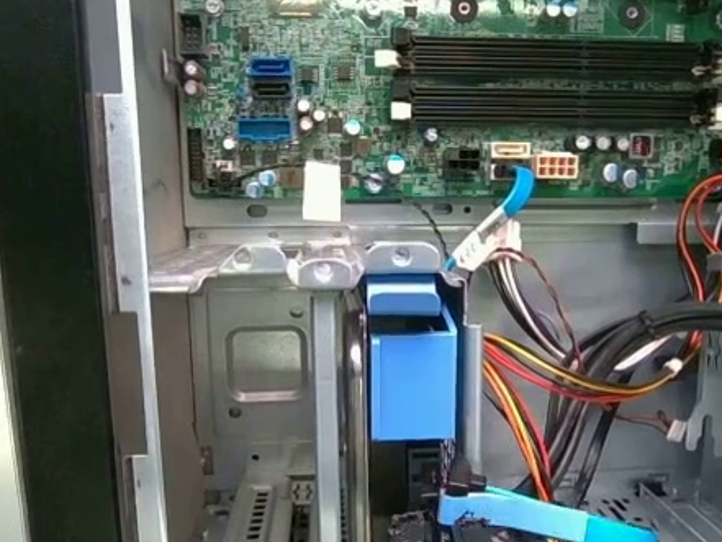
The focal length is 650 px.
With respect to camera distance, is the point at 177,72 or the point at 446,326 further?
the point at 177,72

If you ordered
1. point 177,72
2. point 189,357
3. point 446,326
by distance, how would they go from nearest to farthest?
point 446,326 → point 177,72 → point 189,357

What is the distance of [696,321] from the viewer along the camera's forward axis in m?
0.256

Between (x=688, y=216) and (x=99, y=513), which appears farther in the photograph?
(x=688, y=216)

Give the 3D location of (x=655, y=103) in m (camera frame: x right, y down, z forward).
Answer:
(0.136, -0.077, 0.296)

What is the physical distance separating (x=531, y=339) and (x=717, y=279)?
0.296ft

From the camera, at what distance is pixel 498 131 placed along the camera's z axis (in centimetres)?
29.7

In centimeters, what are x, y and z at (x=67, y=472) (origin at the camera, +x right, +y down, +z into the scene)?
(-6.3, 4.4, 14.0)

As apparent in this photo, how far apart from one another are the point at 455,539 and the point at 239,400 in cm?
19.3

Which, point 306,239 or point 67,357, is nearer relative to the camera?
point 67,357

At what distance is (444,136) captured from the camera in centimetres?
29.6

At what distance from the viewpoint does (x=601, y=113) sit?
0.967 ft

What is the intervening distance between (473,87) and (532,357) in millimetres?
124

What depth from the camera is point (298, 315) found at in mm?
318

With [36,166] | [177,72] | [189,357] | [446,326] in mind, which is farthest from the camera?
[189,357]

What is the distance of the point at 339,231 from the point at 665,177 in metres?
0.158

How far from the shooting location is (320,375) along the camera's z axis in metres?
0.162

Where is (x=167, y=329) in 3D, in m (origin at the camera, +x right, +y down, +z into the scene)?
(-0.079, 0.024, 0.268)

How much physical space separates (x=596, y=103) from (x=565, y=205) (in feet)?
0.160

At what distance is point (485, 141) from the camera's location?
29.7 cm

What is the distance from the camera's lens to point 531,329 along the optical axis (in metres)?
0.288

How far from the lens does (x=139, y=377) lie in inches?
5.77

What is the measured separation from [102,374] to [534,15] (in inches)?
9.72
